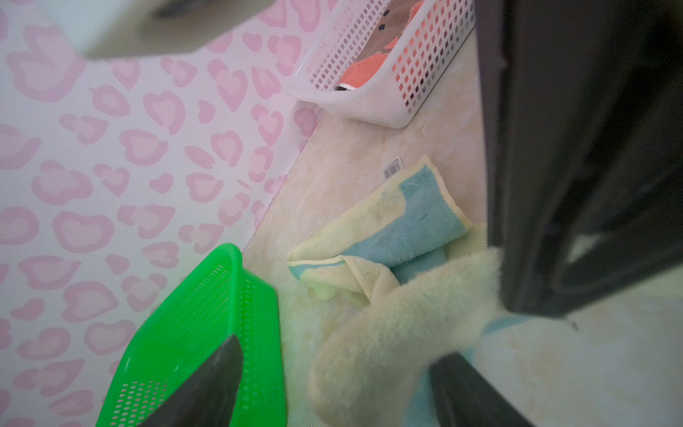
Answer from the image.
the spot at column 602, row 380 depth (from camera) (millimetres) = 141
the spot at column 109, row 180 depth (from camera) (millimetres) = 393
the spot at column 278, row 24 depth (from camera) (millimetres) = 473
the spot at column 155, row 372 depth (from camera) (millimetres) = 450
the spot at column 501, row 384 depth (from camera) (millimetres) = 168
